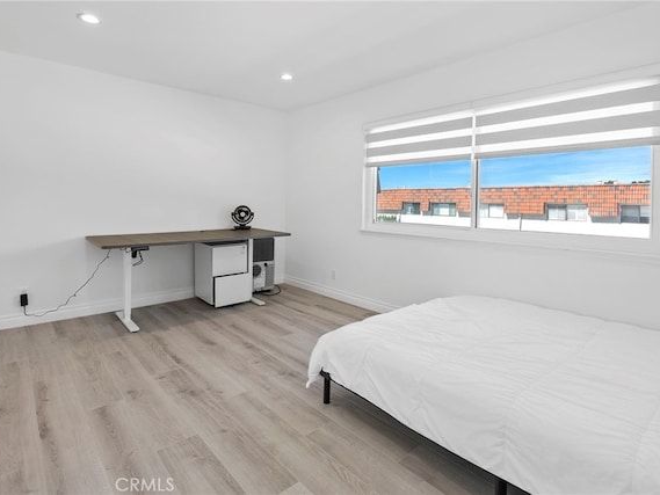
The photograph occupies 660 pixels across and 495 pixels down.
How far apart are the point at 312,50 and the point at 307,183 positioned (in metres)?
2.02

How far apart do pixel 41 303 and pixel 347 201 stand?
3.31 metres

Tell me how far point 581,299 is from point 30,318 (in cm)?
471

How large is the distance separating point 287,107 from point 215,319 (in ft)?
9.62

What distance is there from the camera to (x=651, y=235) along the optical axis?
255 cm

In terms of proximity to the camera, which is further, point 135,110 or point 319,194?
point 319,194

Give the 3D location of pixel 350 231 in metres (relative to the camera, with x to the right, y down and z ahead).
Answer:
(0.24, -0.19, 4.46)

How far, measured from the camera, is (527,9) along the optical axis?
2508 mm

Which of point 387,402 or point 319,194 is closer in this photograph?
point 387,402

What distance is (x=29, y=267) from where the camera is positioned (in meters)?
3.45

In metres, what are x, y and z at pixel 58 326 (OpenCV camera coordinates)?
(-2.56, 0.74, 3.46)

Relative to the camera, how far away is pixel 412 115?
3.73 meters

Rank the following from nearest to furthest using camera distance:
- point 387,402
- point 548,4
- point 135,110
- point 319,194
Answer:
1. point 387,402
2. point 548,4
3. point 135,110
4. point 319,194

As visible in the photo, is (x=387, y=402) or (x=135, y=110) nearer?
(x=387, y=402)

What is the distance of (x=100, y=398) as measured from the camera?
7.40ft

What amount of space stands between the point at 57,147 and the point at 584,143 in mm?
4489

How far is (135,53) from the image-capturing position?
321cm

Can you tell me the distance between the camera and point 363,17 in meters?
2.61

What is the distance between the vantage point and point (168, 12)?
251cm

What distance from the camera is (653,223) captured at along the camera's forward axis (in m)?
2.53

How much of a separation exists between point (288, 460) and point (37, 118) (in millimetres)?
3709

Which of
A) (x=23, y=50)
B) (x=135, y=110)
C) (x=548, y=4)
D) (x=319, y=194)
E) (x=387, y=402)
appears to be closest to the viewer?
(x=387, y=402)

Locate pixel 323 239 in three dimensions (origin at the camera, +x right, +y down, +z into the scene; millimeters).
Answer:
(-95, -103, 4828)
